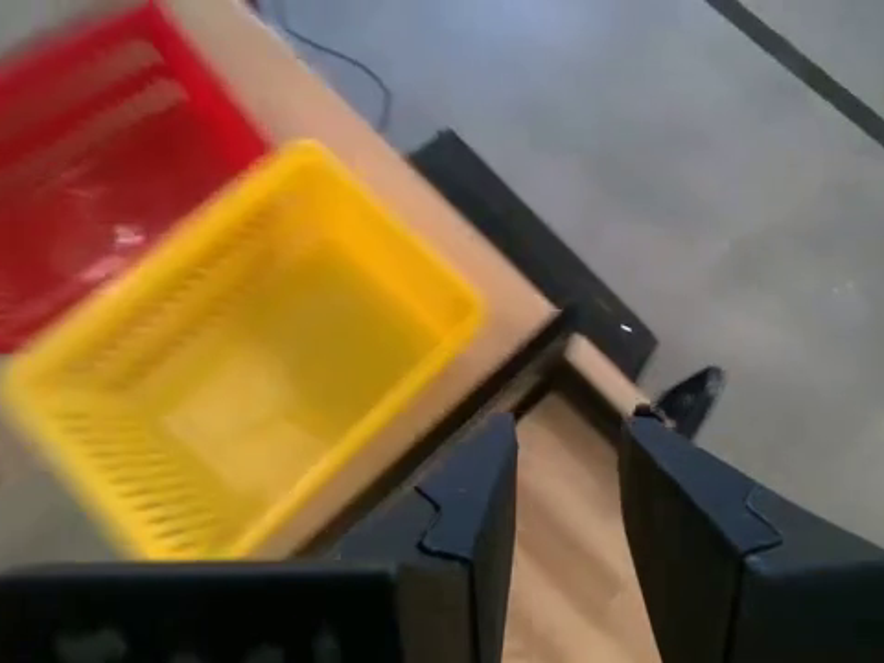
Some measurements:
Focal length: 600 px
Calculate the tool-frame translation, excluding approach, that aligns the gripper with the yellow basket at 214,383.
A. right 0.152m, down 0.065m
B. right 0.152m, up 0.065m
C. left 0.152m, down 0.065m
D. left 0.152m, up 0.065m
C. left 0.152m, down 0.065m
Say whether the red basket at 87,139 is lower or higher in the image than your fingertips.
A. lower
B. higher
B. higher
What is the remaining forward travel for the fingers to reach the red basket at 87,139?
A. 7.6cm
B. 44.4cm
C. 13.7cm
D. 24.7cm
D. 24.7cm
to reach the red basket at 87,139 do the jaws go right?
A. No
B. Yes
A. No
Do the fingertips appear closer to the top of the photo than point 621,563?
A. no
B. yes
B. yes
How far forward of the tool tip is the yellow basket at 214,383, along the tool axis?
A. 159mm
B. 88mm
A. 159mm
